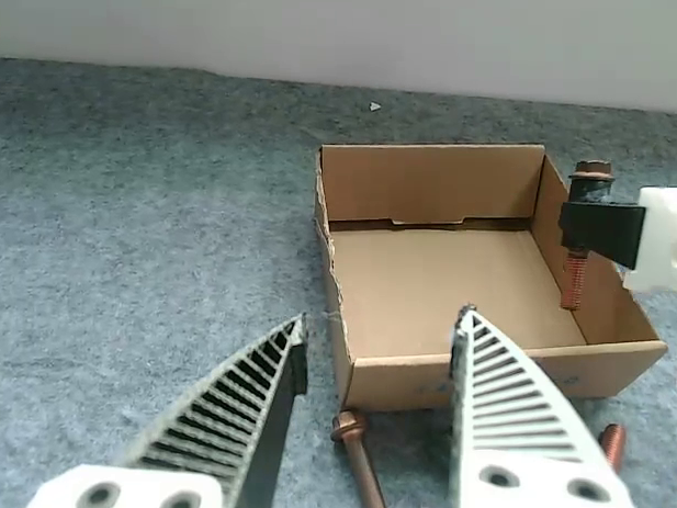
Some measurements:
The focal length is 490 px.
The box located at (422, 184) is how far from the loose bolt located at (359, 462)?
[A] 176 millimeters [B] 506 millimeters [C] 298 millimeters
[A]

Looking at this photo, is the box located at (422, 184) farther from the camera than the loose bolt located at (359, 462)?
[A] No [B] Yes
[B]

Along the viewing direction, how far away is the surface at (406, 122)?
[A] 424 millimeters [B] 751 millimeters
[A]

camera to the surface at (653, 398) distance pls
[A] 271 millimeters [B] 410 millimeters
[A]

Along the viewing direction, how far away is the surface at (258, 438)?
[A] 58 millimeters [B] 90 millimeters
[B]

I'd like the distance from the camera to the surface at (378, 343).
[A] 275 millimeters [B] 139 millimeters
[A]

What's the depth of the surface at (595, 422) in this frame?
[A] 125 millimeters [B] 259 millimeters
[B]

So how far away from us is the surface at (15, 362) in this picture?
[A] 126 millimeters [B] 250 millimeters
[B]

